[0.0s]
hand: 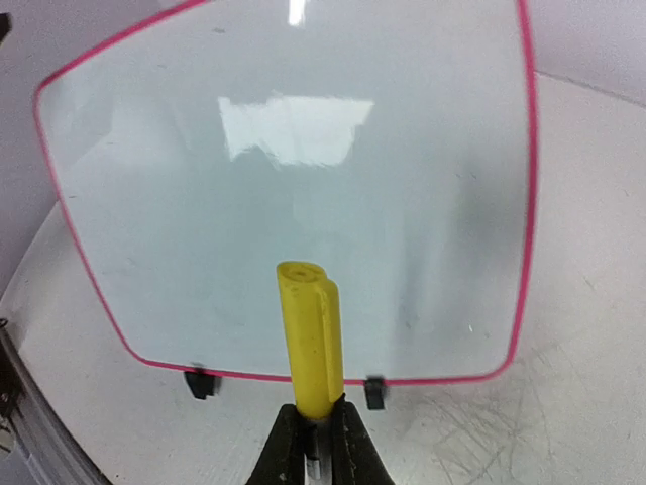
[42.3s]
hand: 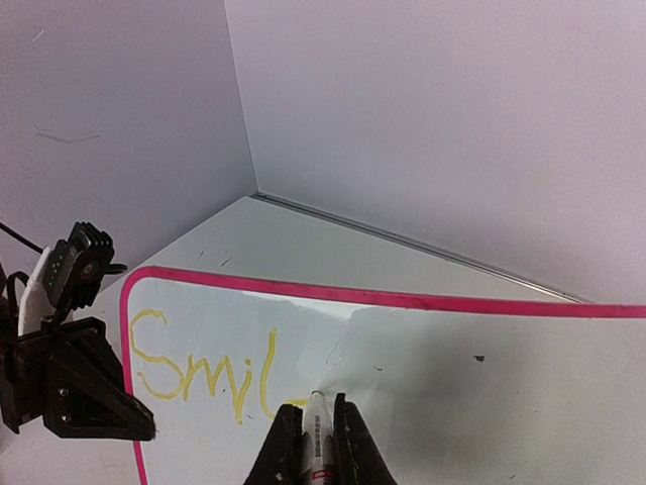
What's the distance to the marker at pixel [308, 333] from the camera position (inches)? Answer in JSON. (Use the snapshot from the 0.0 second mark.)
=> {"estimate_in": 3.0}
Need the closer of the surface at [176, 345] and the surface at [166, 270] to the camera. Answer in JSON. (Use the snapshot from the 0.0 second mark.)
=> {"estimate": "surface at [166, 270]"}
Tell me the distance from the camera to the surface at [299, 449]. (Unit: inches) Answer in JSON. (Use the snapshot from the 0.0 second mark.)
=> {"estimate_in": 2.8}
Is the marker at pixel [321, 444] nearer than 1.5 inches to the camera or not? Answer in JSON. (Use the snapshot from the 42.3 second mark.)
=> {"estimate": false}
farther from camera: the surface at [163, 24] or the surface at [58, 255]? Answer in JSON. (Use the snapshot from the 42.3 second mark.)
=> {"estimate": "surface at [163, 24]"}
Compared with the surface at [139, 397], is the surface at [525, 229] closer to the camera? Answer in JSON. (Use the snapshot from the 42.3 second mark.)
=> {"estimate": false}
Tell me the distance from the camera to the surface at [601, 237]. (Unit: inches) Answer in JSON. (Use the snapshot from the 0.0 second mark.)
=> {"estimate_in": 10.5}
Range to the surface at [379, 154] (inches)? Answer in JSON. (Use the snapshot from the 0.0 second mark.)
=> {"estimate_in": 6.9}
